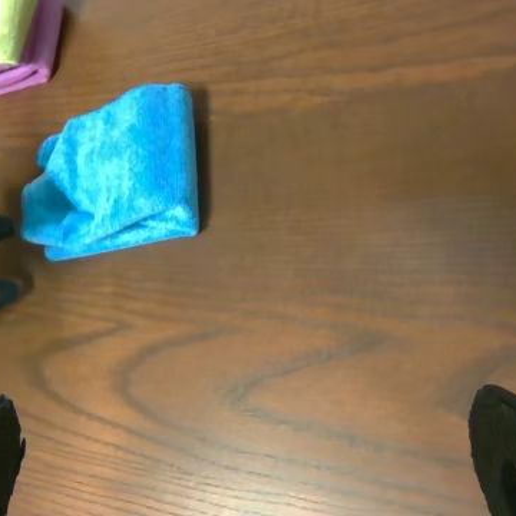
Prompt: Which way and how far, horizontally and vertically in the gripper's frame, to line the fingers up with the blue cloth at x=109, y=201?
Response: To line the gripper up with the blue cloth at x=109, y=201 in its own frame, it should move 0.100m to the left and 0.042m down.

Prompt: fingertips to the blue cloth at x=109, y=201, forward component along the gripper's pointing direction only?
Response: The forward distance from the fingertips along the gripper's pointing direction to the blue cloth at x=109, y=201 is 0.281m.

